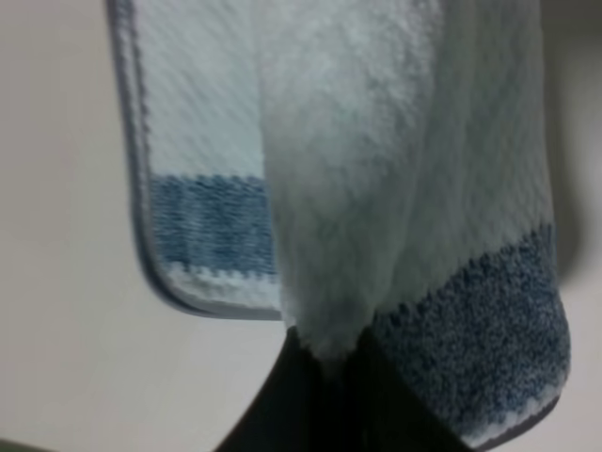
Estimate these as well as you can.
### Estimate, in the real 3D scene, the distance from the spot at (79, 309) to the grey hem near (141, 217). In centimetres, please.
Around 8.1 cm

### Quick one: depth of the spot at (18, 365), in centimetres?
Around 34.5 cm

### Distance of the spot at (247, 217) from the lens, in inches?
Around 9.9 in

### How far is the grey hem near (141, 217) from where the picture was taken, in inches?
Around 10.8 in

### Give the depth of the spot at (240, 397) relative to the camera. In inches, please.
Around 11.7 in

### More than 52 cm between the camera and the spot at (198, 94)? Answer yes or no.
No

